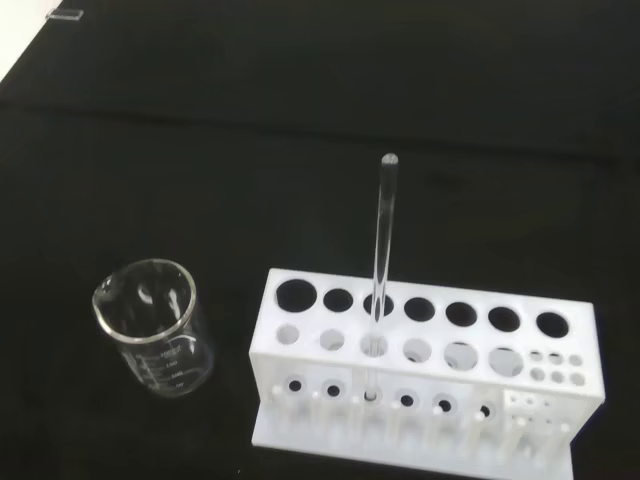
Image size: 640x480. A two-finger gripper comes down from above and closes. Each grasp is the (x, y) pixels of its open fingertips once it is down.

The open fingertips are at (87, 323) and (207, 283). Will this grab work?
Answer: Yes

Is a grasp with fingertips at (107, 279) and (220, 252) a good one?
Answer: No

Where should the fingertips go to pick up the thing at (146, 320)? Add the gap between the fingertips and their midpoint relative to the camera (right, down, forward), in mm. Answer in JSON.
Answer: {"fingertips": [[92, 347], [212, 293]], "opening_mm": 90, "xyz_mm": [-122, 57, 444]}

